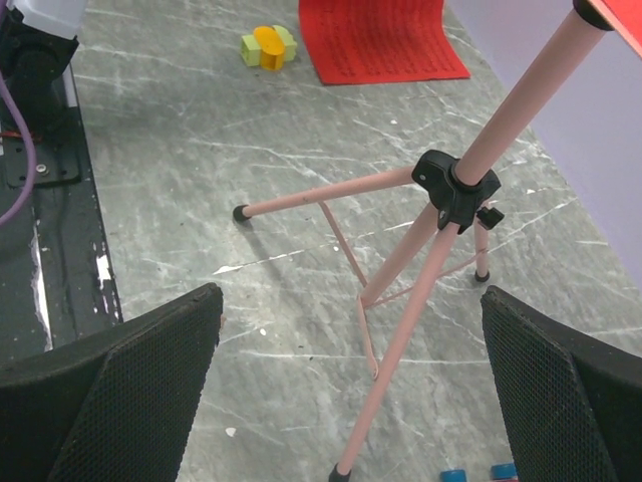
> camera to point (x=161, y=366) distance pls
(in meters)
Looks like 0.111 m.
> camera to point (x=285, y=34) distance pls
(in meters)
Looks like 0.691 m.
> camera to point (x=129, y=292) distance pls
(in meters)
Looks like 0.496 m.
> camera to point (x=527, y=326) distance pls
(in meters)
Looks like 0.101 m.
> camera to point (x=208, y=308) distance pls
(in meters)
Looks like 0.140 m.
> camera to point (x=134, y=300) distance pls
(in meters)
Looks like 0.493 m.
